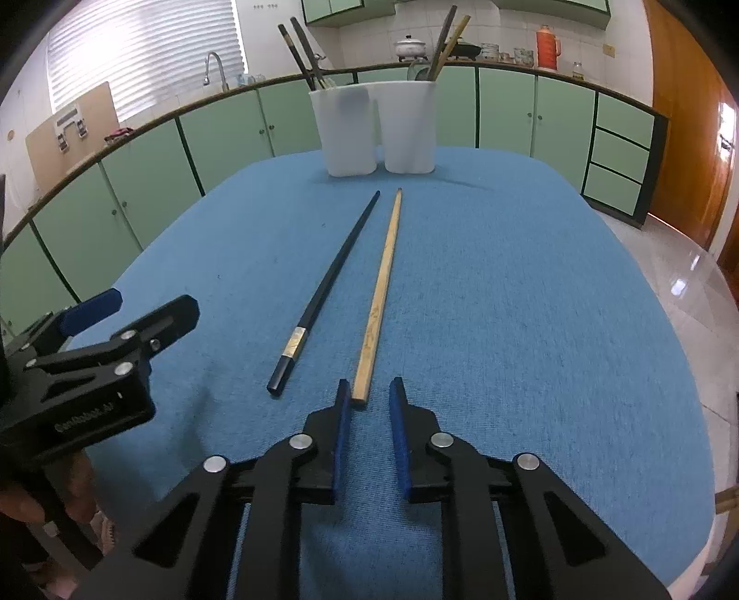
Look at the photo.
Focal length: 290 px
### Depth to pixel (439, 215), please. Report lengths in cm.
24.1

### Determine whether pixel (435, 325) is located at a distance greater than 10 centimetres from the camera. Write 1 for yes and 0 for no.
1

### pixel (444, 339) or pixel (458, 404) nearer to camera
pixel (458, 404)

